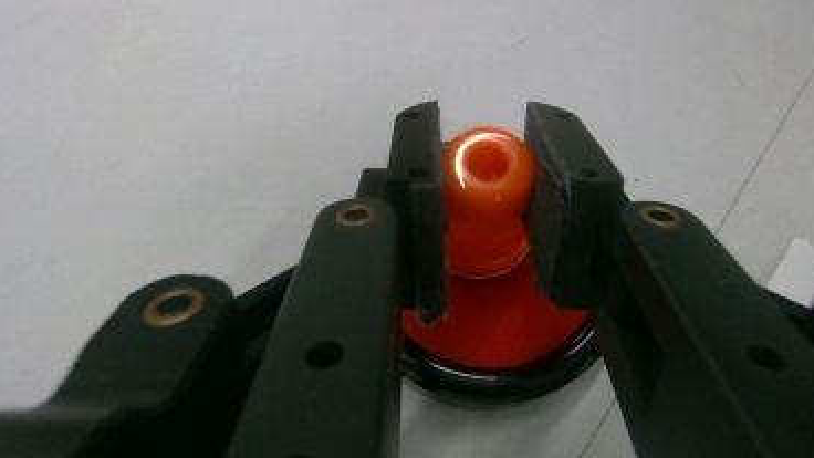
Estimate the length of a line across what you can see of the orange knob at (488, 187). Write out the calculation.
Actual span ≈ 3.1 cm
Edge pixels: (487, 127), (491, 275)
Apparent span = √((491 − 487)² + (275 − 127)²) = 148 px
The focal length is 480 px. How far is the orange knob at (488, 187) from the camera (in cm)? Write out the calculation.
Depth = focal length × actual span ÷ apparent span = 480 × 3.1 ÷ 148 = 10.1 cm
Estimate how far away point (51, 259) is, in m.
0.125
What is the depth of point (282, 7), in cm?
18.0
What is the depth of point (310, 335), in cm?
5.2
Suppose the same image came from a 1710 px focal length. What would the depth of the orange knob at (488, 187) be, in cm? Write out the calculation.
Depth = focal length × actual span ÷ apparent span = 1710 × 3.1 ÷ 148 = 35.8 cm
